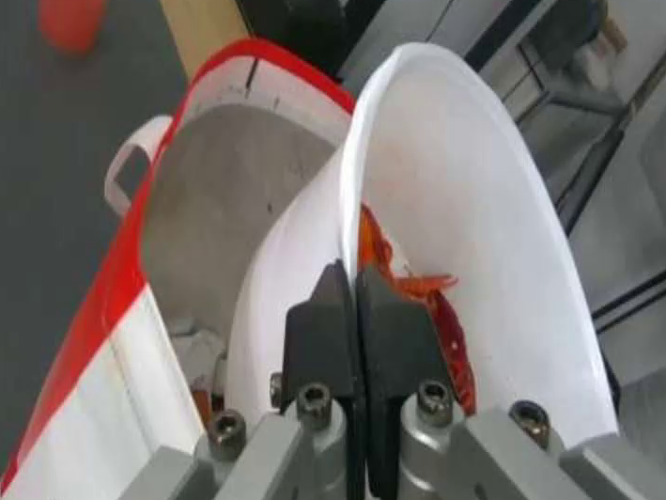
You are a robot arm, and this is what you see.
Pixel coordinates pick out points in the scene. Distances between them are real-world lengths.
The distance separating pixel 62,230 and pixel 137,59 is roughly 21.3 cm.
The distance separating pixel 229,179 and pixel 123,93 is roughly 30.4 cm.
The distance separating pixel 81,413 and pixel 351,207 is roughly 11.6 cm.
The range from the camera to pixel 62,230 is 41.8 cm.
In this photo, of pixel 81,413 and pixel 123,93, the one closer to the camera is pixel 81,413.
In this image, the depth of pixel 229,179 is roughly 29.9 cm.
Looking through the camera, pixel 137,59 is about 55.3 cm away.
